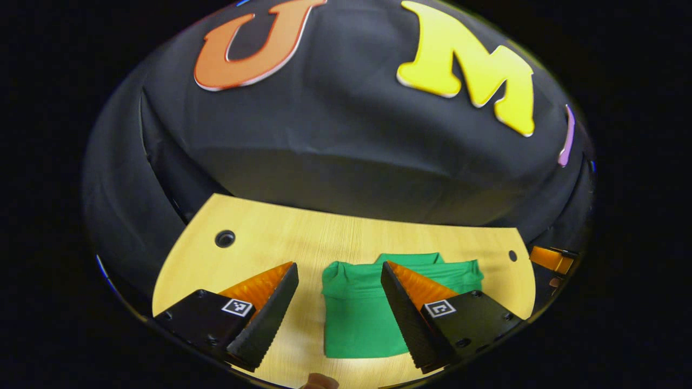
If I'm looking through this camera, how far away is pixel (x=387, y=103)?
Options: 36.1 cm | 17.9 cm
17.9 cm
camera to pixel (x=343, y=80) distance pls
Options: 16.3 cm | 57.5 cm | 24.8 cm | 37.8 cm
16.3 cm
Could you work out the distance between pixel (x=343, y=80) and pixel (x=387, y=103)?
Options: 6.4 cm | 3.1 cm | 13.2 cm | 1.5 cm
6.4 cm
